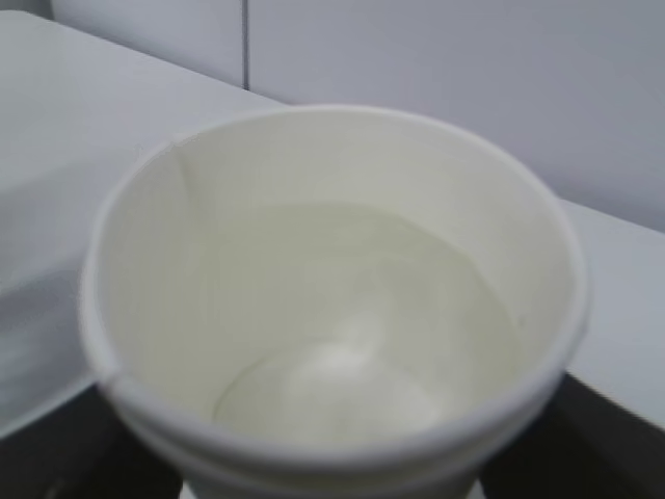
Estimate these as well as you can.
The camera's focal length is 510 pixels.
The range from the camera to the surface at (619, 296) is 252 mm.
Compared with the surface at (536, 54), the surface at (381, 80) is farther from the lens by 76 mm.
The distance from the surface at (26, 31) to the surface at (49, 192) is 441 mm.
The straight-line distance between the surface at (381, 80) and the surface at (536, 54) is 120 mm.
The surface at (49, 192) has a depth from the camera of 323 mm.
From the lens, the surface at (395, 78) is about 400 mm away.
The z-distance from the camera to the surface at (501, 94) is 358 mm.
